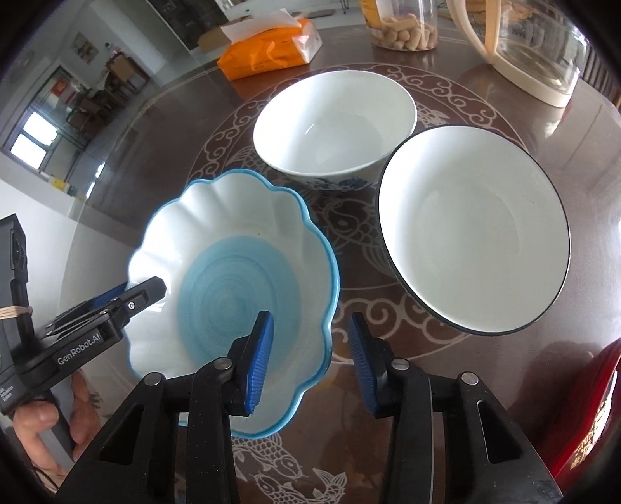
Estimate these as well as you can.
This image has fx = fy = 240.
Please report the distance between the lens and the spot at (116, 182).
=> approximately 34.5cm
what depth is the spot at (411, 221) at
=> approximately 12.2cm
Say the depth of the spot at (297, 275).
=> approximately 15.6cm
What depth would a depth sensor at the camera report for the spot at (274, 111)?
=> approximately 15.7cm
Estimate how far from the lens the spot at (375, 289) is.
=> approximately 15.2cm
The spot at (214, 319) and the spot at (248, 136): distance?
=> approximately 19.4cm
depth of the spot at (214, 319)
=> approximately 17.3cm
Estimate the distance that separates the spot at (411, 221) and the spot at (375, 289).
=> approximately 5.2cm
